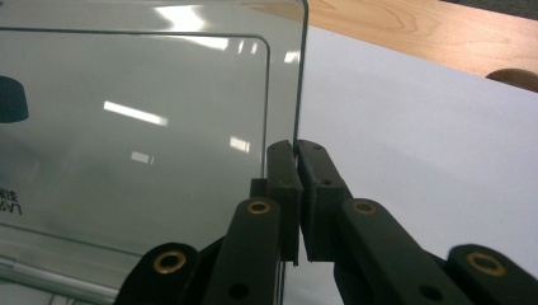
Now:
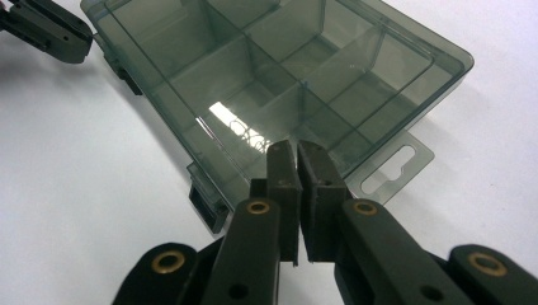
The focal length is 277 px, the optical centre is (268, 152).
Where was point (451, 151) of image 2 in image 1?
out of view
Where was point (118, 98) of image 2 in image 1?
out of view
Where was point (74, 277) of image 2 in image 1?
out of view
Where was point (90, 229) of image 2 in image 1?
out of view
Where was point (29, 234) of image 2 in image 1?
out of view
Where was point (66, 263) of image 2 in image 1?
out of view
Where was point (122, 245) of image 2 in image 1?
out of view
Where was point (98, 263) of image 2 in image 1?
out of view
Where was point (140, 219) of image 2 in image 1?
out of view
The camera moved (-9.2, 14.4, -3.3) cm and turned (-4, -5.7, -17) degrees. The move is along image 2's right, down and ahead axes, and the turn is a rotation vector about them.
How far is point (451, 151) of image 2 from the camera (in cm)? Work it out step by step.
In image 1: out of view, so can't triangulate
Estimated depth ≈ 16.0 cm
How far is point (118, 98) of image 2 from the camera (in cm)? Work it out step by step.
In image 1: out of view, so can't triangulate
Estimated depth ≈ 20.3 cm
